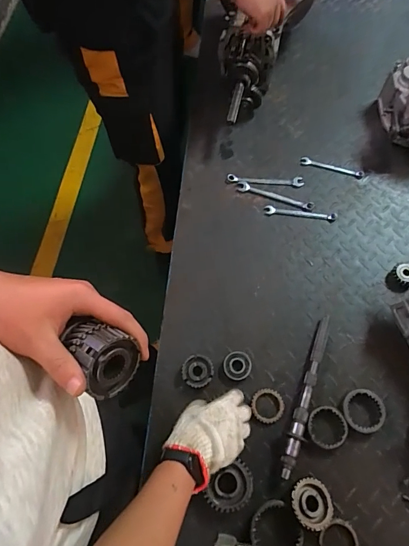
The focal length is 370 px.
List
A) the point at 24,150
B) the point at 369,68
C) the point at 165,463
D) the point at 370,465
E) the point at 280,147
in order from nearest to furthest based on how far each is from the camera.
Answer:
1. the point at 165,463
2. the point at 370,465
3. the point at 280,147
4. the point at 369,68
5. the point at 24,150

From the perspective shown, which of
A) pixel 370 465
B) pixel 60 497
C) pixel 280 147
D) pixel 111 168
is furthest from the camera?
pixel 111 168

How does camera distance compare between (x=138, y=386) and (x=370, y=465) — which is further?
(x=138, y=386)

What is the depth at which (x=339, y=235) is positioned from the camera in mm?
781

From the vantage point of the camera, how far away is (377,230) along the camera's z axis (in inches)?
30.82

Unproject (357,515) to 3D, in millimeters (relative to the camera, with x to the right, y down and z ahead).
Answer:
(245, 387, 590)

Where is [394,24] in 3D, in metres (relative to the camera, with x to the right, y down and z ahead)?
(0.545, -0.713, 1.029)

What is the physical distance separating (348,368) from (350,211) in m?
0.339

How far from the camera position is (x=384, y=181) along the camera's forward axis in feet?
2.708

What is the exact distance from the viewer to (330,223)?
791mm

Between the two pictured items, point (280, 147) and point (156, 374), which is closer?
point (156, 374)

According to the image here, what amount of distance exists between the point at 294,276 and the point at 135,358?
0.485m

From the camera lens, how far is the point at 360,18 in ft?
3.387

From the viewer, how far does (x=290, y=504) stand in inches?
23.08

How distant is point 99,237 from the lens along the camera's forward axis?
1653 millimetres

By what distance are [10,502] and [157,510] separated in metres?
0.222

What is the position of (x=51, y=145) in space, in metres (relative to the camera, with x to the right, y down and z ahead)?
(-0.752, -0.625, 1.840)

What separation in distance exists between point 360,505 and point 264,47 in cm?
91.3

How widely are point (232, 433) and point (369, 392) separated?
277 millimetres

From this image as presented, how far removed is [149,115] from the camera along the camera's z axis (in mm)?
932

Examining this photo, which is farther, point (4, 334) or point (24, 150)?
point (24, 150)

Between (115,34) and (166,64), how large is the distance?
187 mm

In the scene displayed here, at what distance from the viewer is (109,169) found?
1.600m
